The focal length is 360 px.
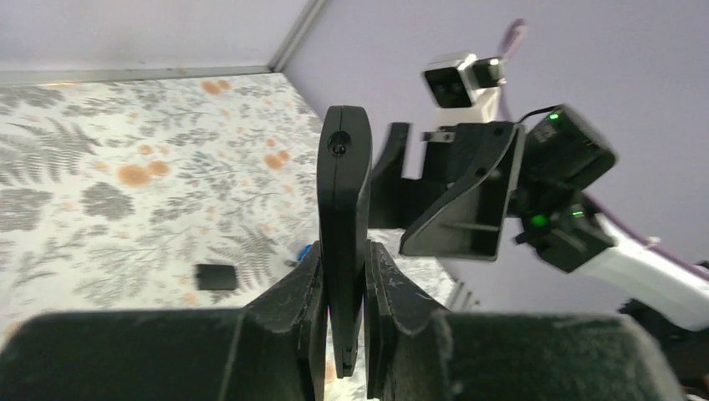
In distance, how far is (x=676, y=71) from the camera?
1.940 feet

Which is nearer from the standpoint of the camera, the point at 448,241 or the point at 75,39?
the point at 448,241

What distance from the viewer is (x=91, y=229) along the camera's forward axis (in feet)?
1.468

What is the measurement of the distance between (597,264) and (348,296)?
367 millimetres

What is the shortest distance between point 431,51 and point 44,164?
0.701 metres

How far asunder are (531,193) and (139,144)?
55.8 centimetres

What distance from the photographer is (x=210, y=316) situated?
33 mm

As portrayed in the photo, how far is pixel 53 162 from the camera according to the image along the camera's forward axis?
46.4cm

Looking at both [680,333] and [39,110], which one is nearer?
[680,333]

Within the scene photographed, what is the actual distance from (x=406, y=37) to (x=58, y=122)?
25.70 inches

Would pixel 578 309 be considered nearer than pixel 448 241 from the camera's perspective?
No

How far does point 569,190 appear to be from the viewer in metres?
0.326

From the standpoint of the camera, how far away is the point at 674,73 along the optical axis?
1.948 ft

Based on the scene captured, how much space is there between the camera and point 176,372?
0.099 ft

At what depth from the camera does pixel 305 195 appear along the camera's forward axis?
2.409 feet

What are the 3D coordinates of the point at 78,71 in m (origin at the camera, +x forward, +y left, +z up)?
(0.564, 0.441, 0.211)

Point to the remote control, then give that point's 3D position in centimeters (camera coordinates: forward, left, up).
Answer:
[343,183], at (8.8, 0.3, 0.5)

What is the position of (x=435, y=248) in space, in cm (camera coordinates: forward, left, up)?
(24.2, -5.3, -3.0)
